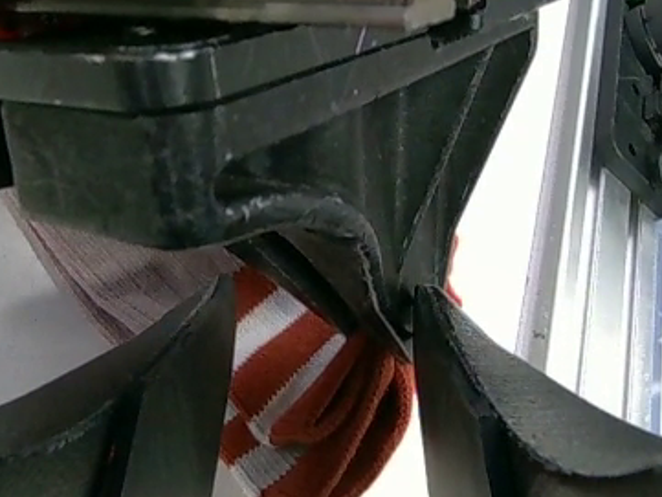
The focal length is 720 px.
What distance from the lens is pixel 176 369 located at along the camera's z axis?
102 mm

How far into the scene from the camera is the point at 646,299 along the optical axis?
0.31m

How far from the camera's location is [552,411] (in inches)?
3.25

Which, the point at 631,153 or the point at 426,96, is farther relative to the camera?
the point at 631,153

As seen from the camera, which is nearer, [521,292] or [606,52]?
[521,292]

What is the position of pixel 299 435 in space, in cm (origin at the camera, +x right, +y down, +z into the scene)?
(-0.6, 3.9, 15.1)

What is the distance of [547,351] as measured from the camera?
25.8 cm

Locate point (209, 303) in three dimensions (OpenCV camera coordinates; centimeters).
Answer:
(-2.1, 1.0, 12.8)

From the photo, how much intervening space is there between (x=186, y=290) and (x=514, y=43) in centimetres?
9.5

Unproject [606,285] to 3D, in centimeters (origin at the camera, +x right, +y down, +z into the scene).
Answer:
(11.2, 1.5, 29.1)

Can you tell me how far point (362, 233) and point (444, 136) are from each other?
0.04m

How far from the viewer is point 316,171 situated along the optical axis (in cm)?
8.4

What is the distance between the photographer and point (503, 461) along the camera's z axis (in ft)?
0.22

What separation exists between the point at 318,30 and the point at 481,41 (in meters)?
0.04

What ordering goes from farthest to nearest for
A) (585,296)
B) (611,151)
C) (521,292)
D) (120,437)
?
(611,151), (585,296), (521,292), (120,437)

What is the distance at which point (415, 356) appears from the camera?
0.15 metres

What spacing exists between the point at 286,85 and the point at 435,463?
71 mm

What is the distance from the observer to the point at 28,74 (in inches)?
2.37

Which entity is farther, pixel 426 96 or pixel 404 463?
pixel 404 463

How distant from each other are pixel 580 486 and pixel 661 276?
306mm

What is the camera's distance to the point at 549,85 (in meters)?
0.32

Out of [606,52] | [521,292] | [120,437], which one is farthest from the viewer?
[606,52]

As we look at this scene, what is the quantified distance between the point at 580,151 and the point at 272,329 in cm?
18.7
